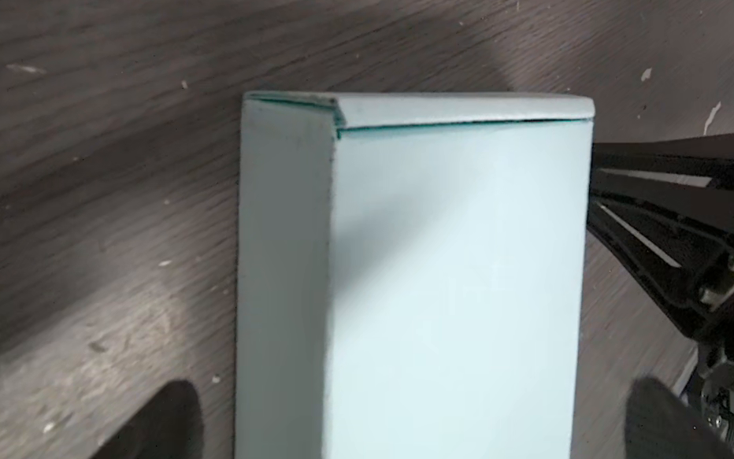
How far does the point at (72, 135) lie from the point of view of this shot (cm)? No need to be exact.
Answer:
11 cm
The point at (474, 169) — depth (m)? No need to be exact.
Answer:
0.13 m
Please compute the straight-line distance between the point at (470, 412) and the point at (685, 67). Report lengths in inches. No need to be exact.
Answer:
10 in
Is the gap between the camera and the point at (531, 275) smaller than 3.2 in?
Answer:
No
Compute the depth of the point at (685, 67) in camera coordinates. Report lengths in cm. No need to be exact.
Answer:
30 cm
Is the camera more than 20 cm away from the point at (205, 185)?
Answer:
No
